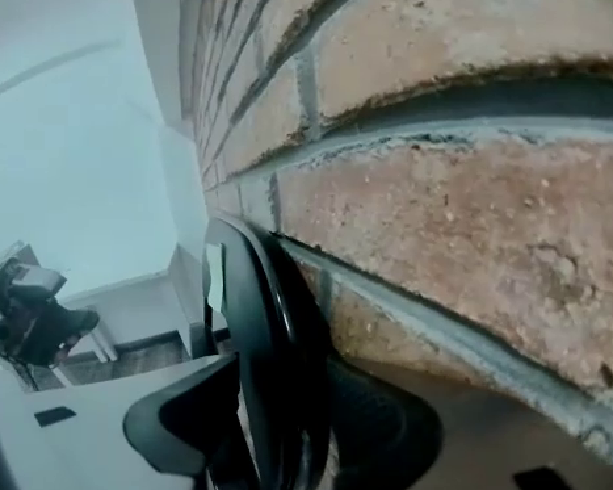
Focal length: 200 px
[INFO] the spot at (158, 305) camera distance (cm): 107.2
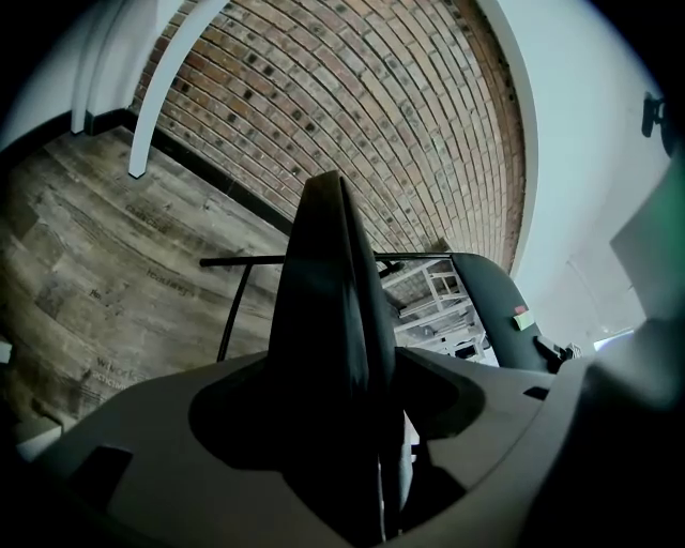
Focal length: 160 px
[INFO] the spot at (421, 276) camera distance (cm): 133.5
